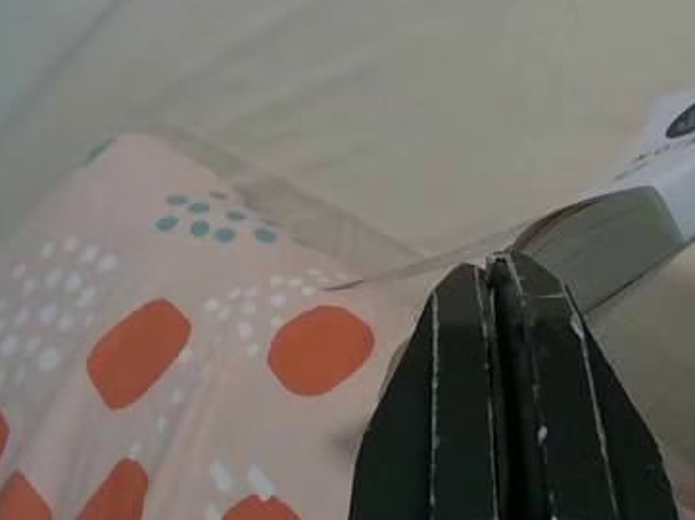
Report the depth value at the point at (158, 377). I need it in cm.

about 41.5 cm

Report the depth value at the point at (684, 231). I need it in cm.

about 12.9 cm

Report the depth value at the point at (369, 296). I need it in cm.

about 43.2 cm

